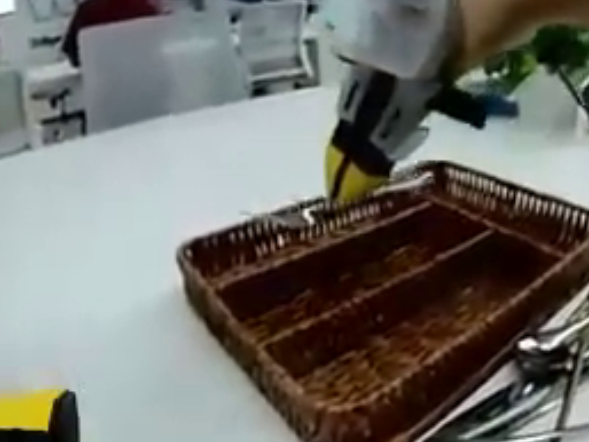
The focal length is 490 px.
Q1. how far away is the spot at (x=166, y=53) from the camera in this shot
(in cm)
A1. The depth is 122.3 centimetres.

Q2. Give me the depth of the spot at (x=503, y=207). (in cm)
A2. It's about 51.8 centimetres away.

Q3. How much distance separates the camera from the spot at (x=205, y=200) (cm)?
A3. Looks like 67.3 centimetres.

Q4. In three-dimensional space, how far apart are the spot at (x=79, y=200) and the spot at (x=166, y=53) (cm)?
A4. My estimate is 65.5 centimetres.

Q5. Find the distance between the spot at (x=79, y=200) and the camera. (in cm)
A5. Roughly 71.7 centimetres from the viewpoint.

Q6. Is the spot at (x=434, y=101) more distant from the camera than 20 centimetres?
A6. Yep.

